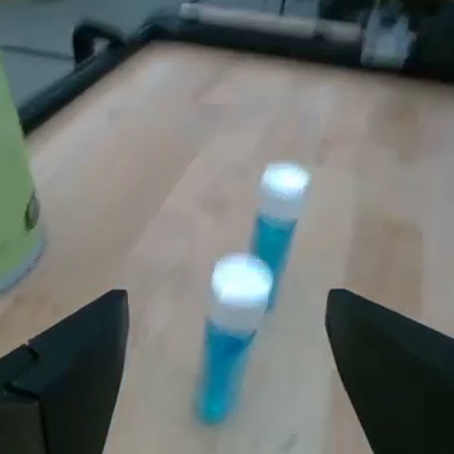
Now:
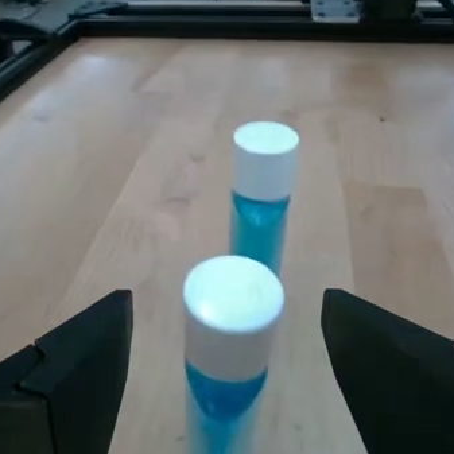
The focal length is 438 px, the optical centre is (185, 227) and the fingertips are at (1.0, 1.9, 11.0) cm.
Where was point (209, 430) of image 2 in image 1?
[215, 359]
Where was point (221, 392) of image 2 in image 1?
[226, 338]
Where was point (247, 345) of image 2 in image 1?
[243, 315]
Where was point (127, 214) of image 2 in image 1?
[174, 210]
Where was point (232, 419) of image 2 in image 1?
[231, 355]
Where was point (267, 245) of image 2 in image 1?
[275, 253]
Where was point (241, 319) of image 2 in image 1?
[242, 299]
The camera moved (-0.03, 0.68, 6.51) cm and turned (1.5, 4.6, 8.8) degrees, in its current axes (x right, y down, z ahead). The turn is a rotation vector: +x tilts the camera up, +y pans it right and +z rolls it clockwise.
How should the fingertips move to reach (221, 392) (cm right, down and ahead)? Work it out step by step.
Match in image 1: (226, 338)
Lens distortion: small
Corrected for the turn = (226, 338) rotated by (-1.5, -4.6, -8.8) degrees = (208, 345)
Shift in y = 345 - 392 = -47 px
Pixels from centre = 345 - 227 = 118 px
Depth = (focal length · move down - pixels from centre · move ahead) / shift = (438 · 0.68 - 118 · 6.51) / (-47) = (297.84 - 768.18) / (-47) = -470.34 / (-47) = 10.0 cm
Right of the camera = (x - centre x) · depth / focal length = (221 - 185) · 10.0 / 438 = 0.8 cm
Down from the camera = (y - centre y) · depth / focal length = (392 - 227) · 10.0 / 438 = 3.8 cm
From the fingertips = (right, down, depth) - fingertips = (0.8, 3.8, 10.0) - (1.0, 1.9, 11.0) = (-0.2, 1.9, -1.0) cm
Would closing now pinch that exact spot? maybe
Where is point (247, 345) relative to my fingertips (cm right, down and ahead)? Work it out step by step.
Match in image 1: (243, 315)
Lens distortion: small
Corrected for the turn = (243, 315) rotated by (-1.5, -4.6, -8.8) degrees = (221, 319)
Shift in x = 221 - 247 = -26 px
Pixels from centre = 221 - 185 = 36 px
Depth = (focal length · move right - pixels from centre · move ahead) / shift = (438 · (-0.03) - 36 · 6.51) / (-26) = (-13.14 - 234.36) / (-26) = -247.5 / (-26) = 9.5 cm
Right of the camera = (x - centre x) · depth / focal length = (247 - 185) · 9.5 / 438 = 1.3 cm
Down from the camera = (y - centre y) · depth / focal length = (345 - 227) · 9.5 / 438 = 2.6 cm
From the fingertips = (right, down, depth) - fingertips = (1.3, 2.6, 9.5) - (1.0, 1.9, 11.0) = (0.3, 0.7, -1.5) cm
Would closing now pinch that exact spot? yes
